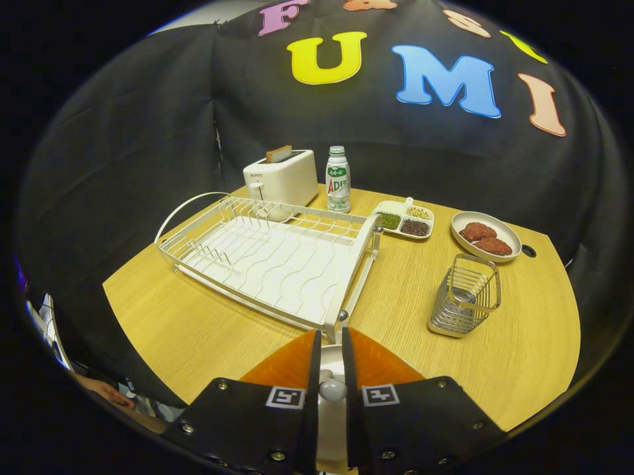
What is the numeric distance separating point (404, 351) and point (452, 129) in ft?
2.287

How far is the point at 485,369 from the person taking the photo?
167 millimetres

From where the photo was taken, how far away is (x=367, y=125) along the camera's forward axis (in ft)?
2.003

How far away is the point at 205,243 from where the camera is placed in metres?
0.488

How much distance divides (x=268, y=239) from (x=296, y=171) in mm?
205

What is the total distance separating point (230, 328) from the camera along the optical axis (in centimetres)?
28.6

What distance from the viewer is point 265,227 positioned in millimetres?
524

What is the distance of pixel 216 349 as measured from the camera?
25.0cm

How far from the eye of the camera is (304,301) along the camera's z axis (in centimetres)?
32.1

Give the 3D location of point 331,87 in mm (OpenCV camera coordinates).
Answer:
(34, -592, 566)

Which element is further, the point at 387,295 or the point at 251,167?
the point at 251,167

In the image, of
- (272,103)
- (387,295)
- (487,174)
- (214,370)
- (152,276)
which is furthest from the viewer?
(272,103)

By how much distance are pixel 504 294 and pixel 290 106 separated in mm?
903

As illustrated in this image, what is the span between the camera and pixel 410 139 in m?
0.582

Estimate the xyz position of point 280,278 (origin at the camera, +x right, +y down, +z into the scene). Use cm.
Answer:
(-6.6, 8.2, 37.4)

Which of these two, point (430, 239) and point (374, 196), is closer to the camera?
point (430, 239)

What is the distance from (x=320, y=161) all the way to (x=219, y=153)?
49.6 cm

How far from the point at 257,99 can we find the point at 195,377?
3.208 feet

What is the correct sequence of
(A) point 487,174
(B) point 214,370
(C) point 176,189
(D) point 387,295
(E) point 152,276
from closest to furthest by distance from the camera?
(B) point 214,370 → (D) point 387,295 → (E) point 152,276 → (A) point 487,174 → (C) point 176,189

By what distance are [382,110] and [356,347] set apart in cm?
73.0

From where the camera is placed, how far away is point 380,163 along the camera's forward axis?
0.674 m

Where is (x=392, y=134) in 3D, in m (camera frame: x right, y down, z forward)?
(0.236, -0.386, 0.598)

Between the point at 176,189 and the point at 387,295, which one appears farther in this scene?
the point at 176,189
